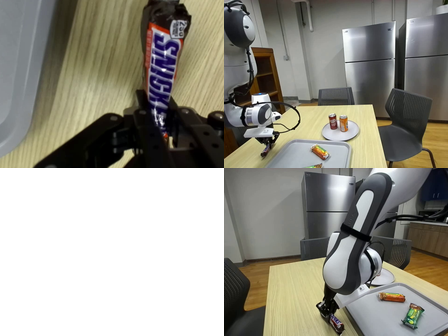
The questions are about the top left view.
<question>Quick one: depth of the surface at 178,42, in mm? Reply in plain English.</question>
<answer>Close to 124 mm.</answer>
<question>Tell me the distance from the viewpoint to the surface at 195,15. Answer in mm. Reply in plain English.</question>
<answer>Somewhere near 155 mm.</answer>
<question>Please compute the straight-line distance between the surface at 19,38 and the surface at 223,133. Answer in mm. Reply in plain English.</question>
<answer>Roughly 148 mm.</answer>
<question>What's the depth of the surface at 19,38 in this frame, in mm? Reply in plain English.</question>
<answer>The depth is 149 mm.</answer>
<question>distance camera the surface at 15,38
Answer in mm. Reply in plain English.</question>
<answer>Roughly 149 mm.</answer>
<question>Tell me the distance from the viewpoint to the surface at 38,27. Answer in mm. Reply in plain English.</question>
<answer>I'd say 134 mm.</answer>
